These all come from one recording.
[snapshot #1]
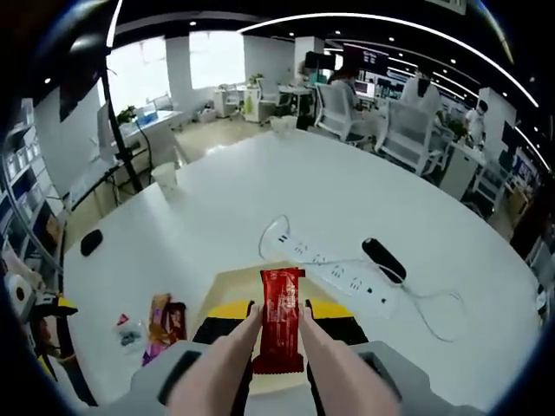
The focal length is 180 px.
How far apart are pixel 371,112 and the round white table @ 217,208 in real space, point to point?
198.0 centimetres
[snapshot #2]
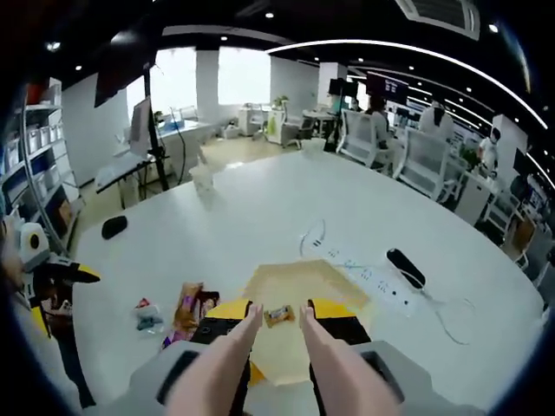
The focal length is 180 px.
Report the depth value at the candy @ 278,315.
24.5 centimetres
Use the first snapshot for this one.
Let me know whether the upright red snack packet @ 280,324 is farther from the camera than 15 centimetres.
no
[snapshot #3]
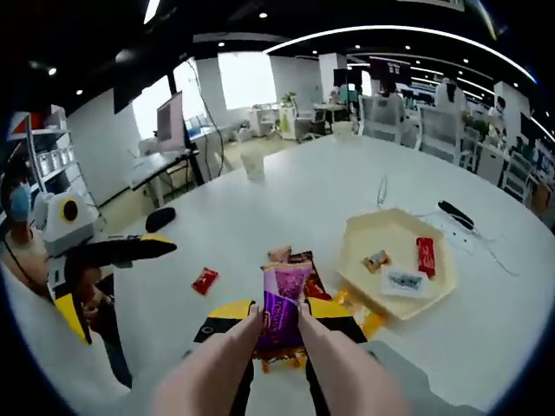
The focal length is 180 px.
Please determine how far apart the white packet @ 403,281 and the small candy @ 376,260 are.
5.7 centimetres
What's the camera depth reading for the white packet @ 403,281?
20.3 centimetres
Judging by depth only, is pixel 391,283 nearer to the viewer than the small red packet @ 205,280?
yes
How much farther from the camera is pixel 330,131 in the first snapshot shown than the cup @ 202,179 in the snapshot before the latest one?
121.8 centimetres
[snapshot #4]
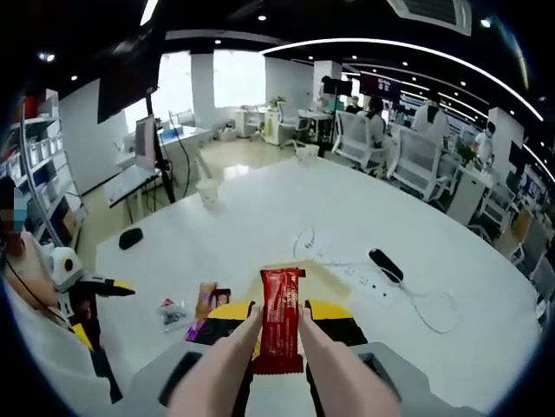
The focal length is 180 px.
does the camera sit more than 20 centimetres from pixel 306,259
yes
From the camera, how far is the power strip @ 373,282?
37.1 centimetres
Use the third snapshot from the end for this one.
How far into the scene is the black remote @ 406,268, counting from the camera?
31.4 centimetres
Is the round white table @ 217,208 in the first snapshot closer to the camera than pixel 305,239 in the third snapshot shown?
no
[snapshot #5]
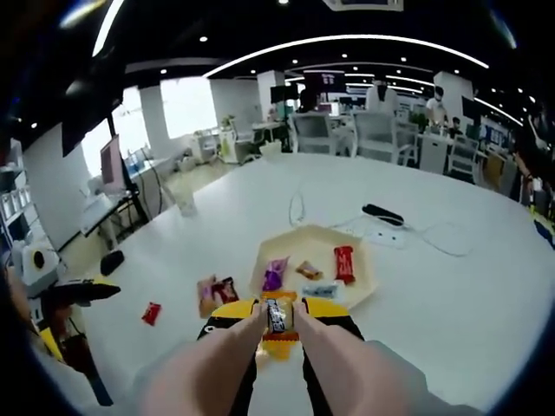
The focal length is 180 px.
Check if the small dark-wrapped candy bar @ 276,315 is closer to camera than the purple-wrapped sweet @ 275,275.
yes
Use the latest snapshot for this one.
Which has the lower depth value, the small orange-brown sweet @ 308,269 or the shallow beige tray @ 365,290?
the shallow beige tray
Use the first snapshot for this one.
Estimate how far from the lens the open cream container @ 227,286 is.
27.7 centimetres
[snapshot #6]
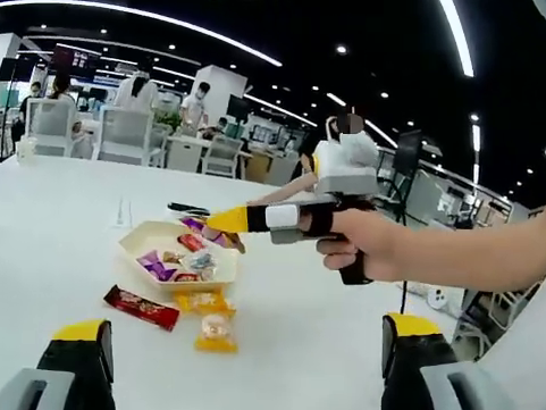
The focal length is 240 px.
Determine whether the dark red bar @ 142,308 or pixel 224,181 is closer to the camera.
the dark red bar @ 142,308
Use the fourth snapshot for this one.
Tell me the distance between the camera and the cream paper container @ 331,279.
36.0 centimetres
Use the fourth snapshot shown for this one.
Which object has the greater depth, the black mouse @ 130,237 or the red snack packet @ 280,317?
the black mouse
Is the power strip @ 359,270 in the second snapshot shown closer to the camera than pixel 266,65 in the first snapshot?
yes
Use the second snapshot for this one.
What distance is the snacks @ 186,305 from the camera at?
23.5 centimetres
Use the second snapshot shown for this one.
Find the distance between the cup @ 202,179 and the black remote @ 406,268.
57.8 centimetres
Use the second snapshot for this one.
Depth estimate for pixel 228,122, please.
421.3 centimetres
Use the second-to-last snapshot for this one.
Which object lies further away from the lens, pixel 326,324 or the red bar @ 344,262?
the red bar @ 344,262
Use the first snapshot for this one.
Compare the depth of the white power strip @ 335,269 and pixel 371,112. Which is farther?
pixel 371,112
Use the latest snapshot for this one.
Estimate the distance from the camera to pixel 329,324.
36.4 centimetres
